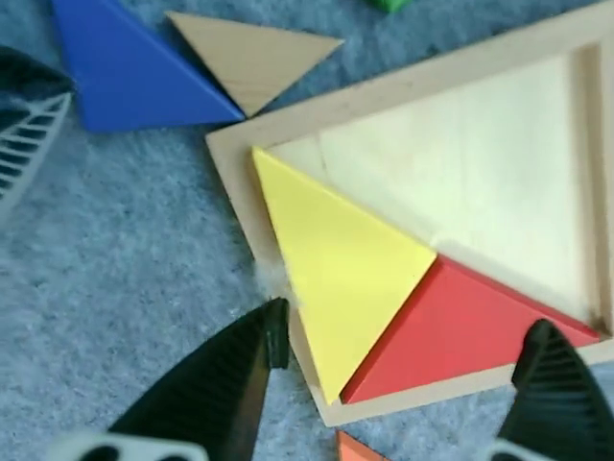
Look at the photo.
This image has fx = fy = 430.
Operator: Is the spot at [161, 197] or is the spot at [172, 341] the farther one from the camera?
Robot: The spot at [172, 341].
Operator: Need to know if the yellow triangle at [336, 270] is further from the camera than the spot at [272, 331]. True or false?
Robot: True.
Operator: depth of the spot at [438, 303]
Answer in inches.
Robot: 5.8 inches.
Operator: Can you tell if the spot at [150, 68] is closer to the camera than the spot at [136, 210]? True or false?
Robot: True.
